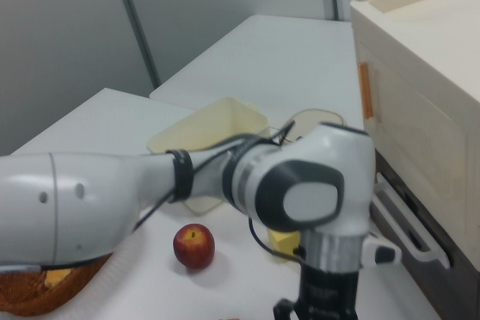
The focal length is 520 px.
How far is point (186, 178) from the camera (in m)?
0.649
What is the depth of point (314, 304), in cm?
65.7
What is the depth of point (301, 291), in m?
0.675
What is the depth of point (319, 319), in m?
0.683
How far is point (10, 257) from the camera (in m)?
0.462
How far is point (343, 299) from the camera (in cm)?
65.2
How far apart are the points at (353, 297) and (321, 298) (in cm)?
4.6
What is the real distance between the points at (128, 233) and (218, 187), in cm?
17.5
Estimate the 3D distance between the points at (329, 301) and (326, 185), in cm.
16.5
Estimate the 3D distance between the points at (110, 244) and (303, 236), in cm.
26.2
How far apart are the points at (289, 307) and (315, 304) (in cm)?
6.4
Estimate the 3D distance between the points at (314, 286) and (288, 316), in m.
0.083
